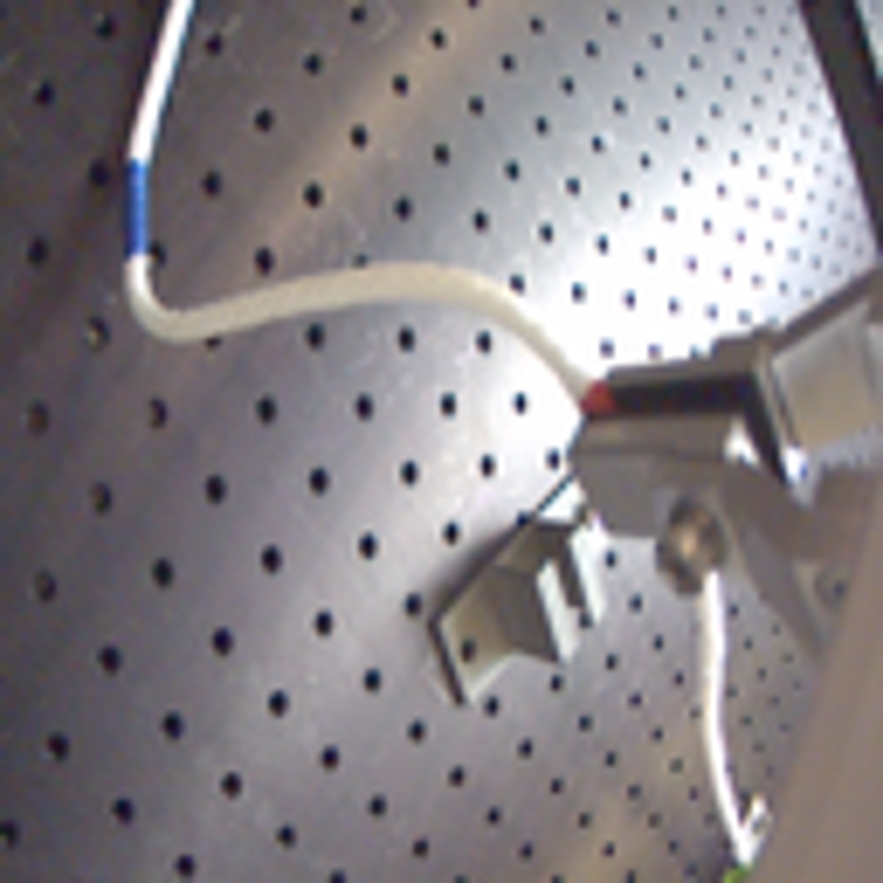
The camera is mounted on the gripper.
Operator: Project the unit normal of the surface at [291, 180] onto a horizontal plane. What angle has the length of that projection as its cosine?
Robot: 90°
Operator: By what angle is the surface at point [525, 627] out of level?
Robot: 88°
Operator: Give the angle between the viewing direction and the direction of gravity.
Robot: 36°
